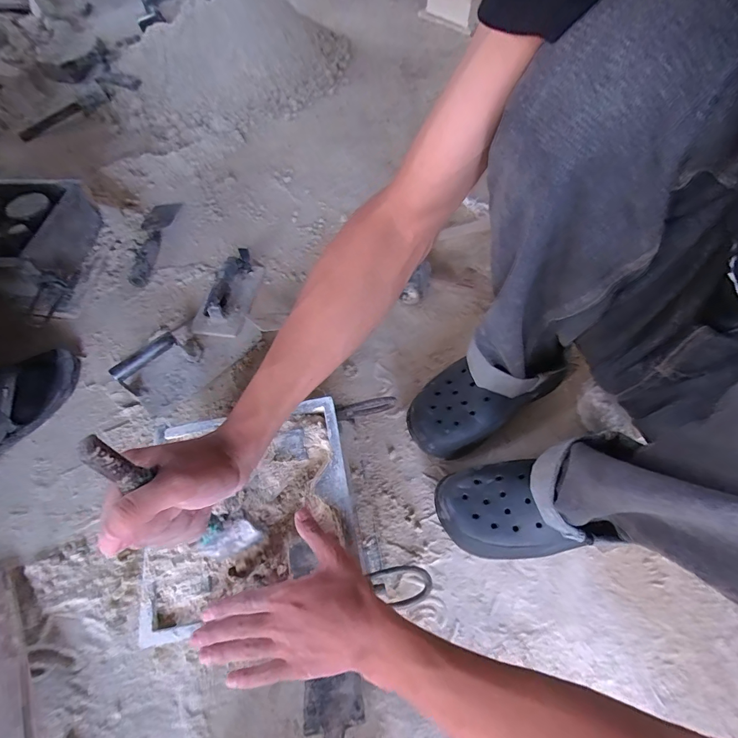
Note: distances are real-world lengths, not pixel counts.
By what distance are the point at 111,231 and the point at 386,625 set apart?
0.877 metres

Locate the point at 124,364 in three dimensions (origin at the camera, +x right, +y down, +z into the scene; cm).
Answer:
(-37.4, -0.6, 57.4)

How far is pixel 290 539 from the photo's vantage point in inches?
16.53

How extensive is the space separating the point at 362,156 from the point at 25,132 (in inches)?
35.91

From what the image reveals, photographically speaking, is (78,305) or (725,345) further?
(78,305)

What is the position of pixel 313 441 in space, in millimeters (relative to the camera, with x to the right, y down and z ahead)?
(-67, 88, 458)

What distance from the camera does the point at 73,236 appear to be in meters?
0.719

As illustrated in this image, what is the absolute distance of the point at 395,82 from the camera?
3.963 feet

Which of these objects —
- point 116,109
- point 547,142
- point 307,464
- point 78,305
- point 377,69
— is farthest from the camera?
point 377,69

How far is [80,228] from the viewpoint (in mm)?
730

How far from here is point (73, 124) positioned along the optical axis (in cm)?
102.6

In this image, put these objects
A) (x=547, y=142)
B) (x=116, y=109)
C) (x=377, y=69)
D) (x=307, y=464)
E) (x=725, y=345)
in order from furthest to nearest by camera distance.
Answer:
(x=377, y=69) > (x=116, y=109) > (x=307, y=464) > (x=725, y=345) > (x=547, y=142)

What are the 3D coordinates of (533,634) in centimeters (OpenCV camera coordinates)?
(20.1, 32.4, 45.6)

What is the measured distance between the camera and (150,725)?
0.440m

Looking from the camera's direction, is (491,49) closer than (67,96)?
Yes

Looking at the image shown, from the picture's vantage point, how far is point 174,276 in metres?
0.760

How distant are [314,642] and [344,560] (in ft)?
0.227

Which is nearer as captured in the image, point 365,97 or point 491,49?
point 491,49

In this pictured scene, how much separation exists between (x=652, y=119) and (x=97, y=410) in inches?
29.72

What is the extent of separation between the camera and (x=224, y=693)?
17.86 inches

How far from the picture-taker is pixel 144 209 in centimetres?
85.4

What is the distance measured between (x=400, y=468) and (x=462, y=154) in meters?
0.430

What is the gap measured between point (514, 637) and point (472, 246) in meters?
0.683
